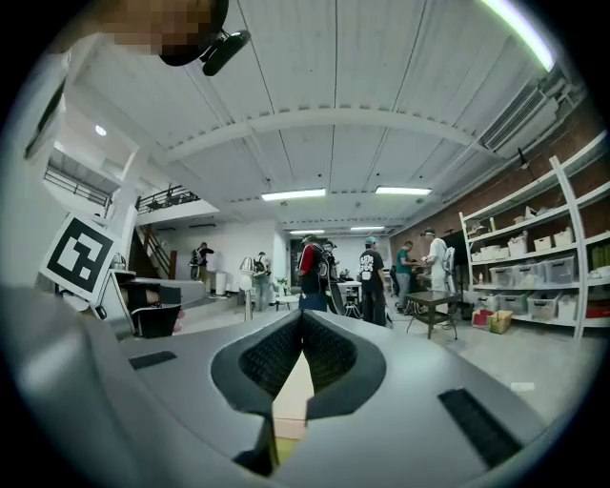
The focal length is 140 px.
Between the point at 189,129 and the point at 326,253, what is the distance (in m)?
2.601

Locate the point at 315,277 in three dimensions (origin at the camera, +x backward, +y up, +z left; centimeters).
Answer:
(-170.2, -45.0, -12.9)

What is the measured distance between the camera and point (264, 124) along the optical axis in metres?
1.412

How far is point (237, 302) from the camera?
394.9 cm

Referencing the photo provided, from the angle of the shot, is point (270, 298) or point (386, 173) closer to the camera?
point (386, 173)

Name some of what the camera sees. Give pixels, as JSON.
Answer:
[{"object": "folder", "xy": [291, 400]}, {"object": "table", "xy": [348, 285]}]

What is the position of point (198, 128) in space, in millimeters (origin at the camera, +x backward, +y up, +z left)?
(-1399, 1557, 1472)

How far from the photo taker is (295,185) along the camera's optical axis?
3.010 metres

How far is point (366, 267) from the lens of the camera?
2.276 metres

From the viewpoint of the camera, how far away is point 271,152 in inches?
81.57

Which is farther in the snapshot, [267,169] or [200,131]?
[267,169]

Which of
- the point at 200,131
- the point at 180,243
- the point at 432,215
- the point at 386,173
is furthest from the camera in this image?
the point at 180,243

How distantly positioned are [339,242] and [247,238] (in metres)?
3.558

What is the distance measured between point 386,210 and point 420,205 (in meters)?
1.138

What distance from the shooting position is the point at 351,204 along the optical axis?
12.782 feet

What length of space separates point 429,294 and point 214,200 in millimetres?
4582

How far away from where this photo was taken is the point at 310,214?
15.450ft

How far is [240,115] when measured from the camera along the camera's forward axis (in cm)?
137.5
